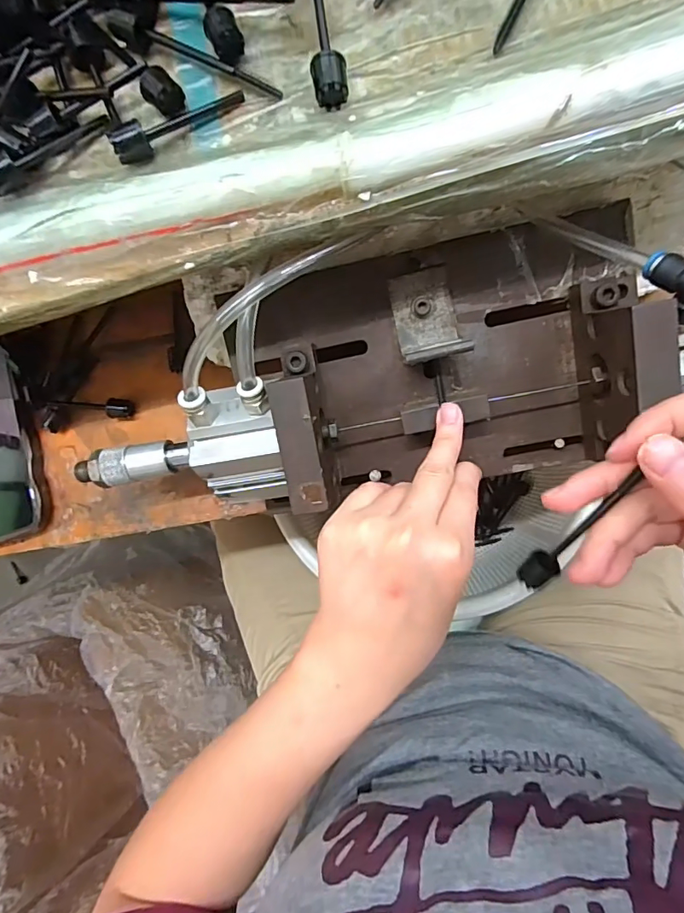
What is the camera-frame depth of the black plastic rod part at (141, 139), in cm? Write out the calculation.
Opposite edges: (114, 151), (244, 99)
True span across the line of sight ≈ 6.3 cm
Span in pixels = √((244 - 114)² + (151 - 99)²) = 140 px
Focal length ≈ 480 px
Depth = focal length · true span / span in pixels = 480 · 6.3 / 140 = 21.6 cm
